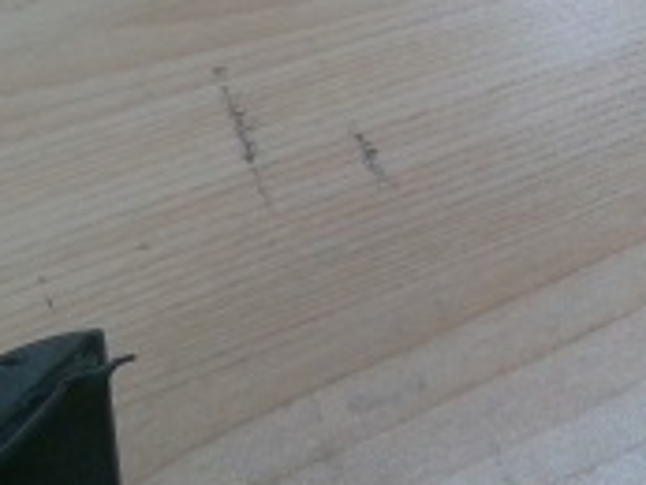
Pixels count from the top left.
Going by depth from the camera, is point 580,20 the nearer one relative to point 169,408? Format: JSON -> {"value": false}
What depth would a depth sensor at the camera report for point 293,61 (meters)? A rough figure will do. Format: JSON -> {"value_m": 0.18}
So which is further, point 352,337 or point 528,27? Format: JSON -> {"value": "point 528,27"}
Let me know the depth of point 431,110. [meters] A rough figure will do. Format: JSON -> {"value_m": 0.16}
